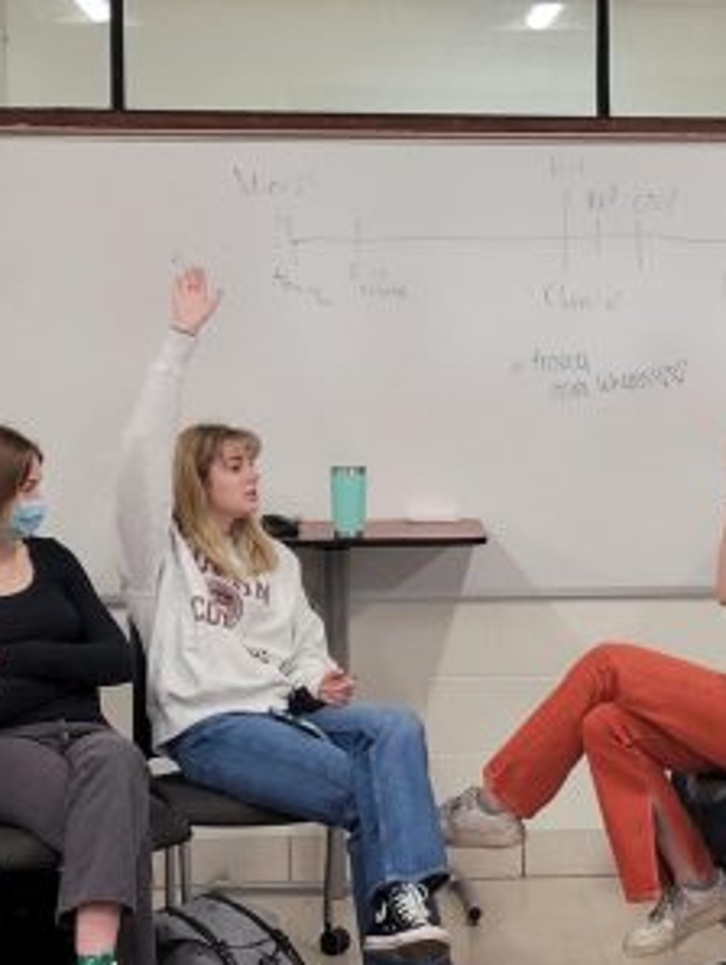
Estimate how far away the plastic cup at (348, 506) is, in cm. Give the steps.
Endpoints: (348, 465), (348, 538)
Actual size ≈ 16.3 cm
Size in pixels = 538 - 465 = 73 px
Focal length ≈ 1990 px
Depth = focal length · actual size / size in pixels = 1990 · 16.3 / 73 = 444.3 cm
